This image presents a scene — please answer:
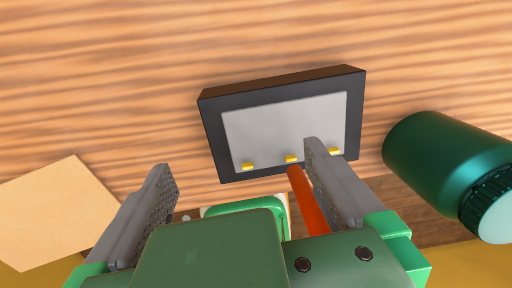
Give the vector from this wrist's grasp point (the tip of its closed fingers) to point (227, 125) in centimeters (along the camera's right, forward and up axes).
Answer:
(-1.5, 5.1, 3.4)

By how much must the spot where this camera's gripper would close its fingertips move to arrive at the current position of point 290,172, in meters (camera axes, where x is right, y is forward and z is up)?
(0.045, 0.047, -0.011)

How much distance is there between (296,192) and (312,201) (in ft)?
0.061

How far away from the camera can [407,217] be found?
1479 mm

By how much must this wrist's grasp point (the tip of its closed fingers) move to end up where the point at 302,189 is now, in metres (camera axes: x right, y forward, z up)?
(0.050, 0.022, -0.021)

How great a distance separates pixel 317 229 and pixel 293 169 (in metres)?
0.070

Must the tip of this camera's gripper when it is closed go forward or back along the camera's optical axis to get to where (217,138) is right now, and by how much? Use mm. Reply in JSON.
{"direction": "forward", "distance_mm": 61}

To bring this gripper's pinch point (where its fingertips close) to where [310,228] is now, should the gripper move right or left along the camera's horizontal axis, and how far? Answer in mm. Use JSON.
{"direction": "right", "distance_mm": 49}

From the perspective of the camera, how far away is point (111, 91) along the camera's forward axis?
0.766ft

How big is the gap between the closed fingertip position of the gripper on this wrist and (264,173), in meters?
0.091

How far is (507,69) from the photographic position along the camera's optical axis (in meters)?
0.261

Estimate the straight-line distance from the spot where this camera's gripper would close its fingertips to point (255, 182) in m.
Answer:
0.155

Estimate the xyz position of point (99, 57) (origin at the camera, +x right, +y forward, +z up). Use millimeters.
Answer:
(-157, 218, 87)

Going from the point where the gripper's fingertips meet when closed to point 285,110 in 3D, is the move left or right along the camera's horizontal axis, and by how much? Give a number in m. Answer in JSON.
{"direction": "right", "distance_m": 0.040}

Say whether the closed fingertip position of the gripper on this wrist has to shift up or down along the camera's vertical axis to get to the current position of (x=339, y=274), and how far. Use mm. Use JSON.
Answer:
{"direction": "down", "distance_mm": 19}

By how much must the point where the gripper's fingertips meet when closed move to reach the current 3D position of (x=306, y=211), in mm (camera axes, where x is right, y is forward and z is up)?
(49, 3, -33)

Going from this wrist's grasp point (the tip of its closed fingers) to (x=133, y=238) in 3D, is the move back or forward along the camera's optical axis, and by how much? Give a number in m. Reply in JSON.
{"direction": "back", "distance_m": 0.062}

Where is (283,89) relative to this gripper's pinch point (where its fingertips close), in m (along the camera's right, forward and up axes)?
(0.038, 0.044, 0.067)

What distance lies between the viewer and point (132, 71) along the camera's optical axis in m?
0.226
